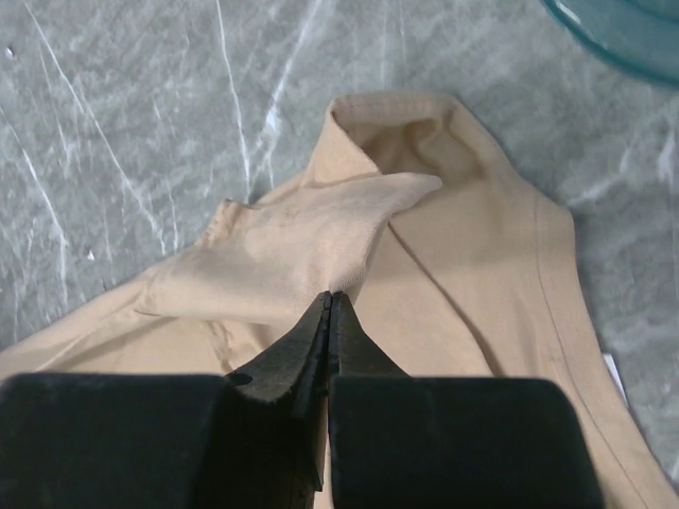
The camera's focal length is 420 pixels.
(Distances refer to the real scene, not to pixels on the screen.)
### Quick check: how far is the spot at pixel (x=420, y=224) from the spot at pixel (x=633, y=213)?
10 centimeters

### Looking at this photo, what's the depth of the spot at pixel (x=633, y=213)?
20 centimeters

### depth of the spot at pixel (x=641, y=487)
22 centimeters

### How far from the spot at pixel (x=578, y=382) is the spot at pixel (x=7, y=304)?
56 centimeters

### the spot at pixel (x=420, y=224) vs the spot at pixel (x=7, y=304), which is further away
the spot at pixel (x=7, y=304)

